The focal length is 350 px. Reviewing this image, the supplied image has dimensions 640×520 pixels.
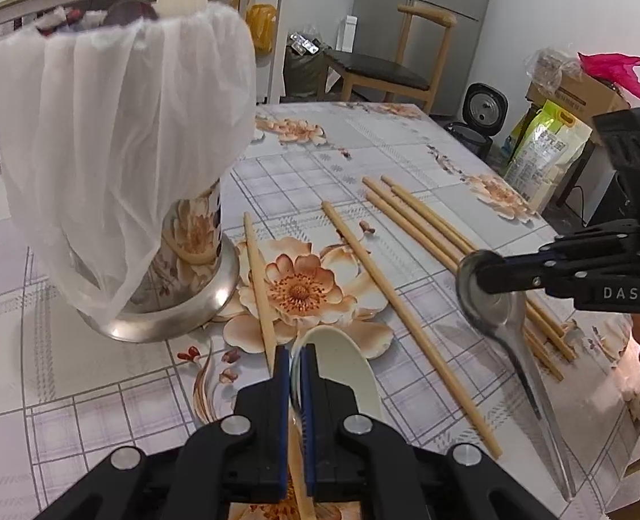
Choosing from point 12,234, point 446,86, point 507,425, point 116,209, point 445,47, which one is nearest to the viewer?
point 116,209

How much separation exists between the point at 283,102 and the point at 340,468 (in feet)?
6.239

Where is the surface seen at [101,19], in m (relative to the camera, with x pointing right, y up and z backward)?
(-0.112, 0.132, -0.126)

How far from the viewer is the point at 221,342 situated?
19.1 cm

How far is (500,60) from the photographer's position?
5.620ft

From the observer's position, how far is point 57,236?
4.58 inches

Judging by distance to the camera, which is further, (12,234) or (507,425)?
(12,234)

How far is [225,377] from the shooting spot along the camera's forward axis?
175 millimetres

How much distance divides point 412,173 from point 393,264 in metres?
0.166

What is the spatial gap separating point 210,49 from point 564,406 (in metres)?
0.295

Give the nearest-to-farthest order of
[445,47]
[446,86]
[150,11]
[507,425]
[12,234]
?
1. [150,11]
2. [507,425]
3. [12,234]
4. [445,47]
5. [446,86]

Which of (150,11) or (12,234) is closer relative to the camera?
(150,11)

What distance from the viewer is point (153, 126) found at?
0.102 m

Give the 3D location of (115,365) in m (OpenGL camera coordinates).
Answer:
(-0.113, -0.059, -0.165)

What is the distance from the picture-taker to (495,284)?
0.197m

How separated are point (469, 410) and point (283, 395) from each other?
144 millimetres

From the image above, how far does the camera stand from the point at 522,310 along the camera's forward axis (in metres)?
0.203

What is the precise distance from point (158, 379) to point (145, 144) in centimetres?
12.4

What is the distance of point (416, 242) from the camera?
0.291 metres

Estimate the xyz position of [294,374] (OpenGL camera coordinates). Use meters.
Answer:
(-0.008, -0.037, -0.109)

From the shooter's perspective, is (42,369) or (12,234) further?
(12,234)

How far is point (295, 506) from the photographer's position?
0.432ft

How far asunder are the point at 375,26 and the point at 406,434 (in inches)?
86.17
